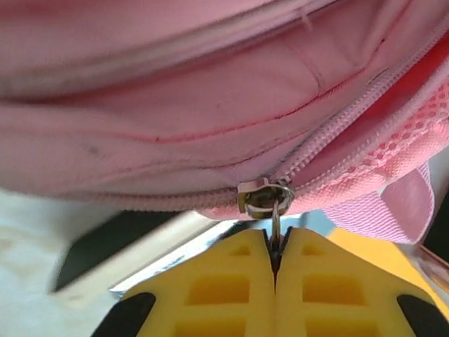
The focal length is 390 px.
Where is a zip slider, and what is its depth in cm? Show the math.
Location: (260, 196)
Endpoints: (237, 200), (293, 197)
Apparent span = sqrt((293 - 237)^2 + (200 - 197)^2) = 56 px
True span: about 1.4 cm
Distance = focal length * true span / apparent span = 390 * 1.4 / 56 = 9.8 cm
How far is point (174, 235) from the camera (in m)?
0.16
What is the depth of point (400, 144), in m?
0.11
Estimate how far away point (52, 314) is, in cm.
18.6
